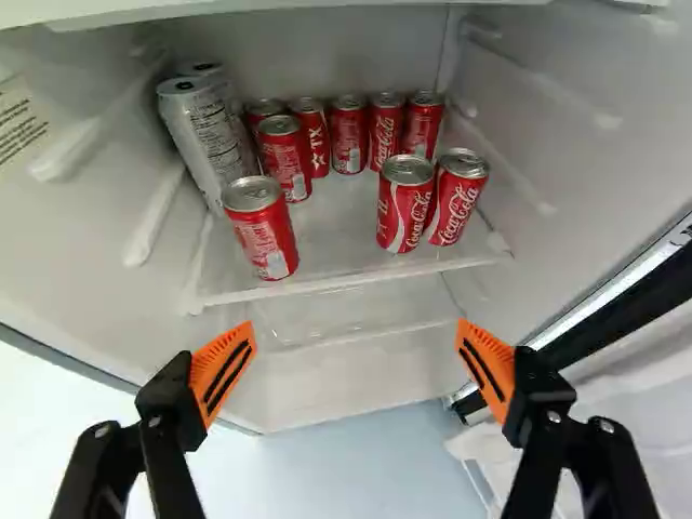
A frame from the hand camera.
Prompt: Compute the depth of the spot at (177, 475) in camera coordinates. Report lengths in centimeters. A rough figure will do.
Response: 8 cm

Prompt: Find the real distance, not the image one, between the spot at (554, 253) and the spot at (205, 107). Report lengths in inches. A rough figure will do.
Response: 15 in

